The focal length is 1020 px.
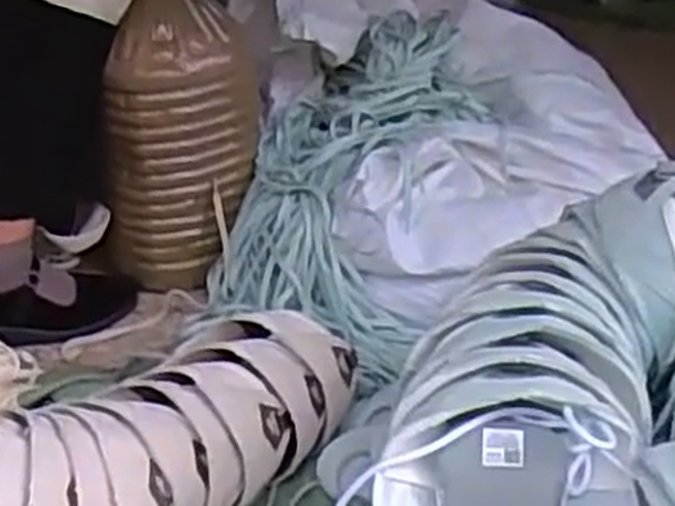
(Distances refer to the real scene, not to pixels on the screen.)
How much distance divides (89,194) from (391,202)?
434mm

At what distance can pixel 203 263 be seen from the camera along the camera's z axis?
1229 millimetres

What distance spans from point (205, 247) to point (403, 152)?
0.897 ft

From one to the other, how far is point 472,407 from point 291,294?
0.438m

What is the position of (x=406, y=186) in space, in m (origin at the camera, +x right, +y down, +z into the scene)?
(0.073, -0.071, 1.098)

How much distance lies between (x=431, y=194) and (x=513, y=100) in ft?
0.696

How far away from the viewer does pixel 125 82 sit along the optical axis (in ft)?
3.645

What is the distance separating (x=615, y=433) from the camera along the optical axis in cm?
67.1

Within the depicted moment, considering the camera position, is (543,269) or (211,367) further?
(211,367)

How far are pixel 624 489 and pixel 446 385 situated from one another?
0.127 meters

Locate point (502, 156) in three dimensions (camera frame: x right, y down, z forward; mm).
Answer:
(175, -105, 1125)

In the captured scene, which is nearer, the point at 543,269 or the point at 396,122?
the point at 543,269

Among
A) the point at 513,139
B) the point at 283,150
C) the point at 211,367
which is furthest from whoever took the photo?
the point at 283,150

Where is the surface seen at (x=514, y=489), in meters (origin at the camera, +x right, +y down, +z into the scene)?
(0.112, 0.152, 0.676)

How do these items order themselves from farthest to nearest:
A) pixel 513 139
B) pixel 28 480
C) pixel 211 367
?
pixel 513 139
pixel 211 367
pixel 28 480

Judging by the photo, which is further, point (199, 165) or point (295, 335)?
point (199, 165)

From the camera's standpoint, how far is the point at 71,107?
125.2cm

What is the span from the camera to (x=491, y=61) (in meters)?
1.283

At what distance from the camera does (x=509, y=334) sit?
72.2 centimetres

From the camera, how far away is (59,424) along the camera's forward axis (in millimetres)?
837

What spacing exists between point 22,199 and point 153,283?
0.673 ft

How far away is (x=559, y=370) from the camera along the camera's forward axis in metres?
0.688

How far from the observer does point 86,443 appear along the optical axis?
2.698 ft
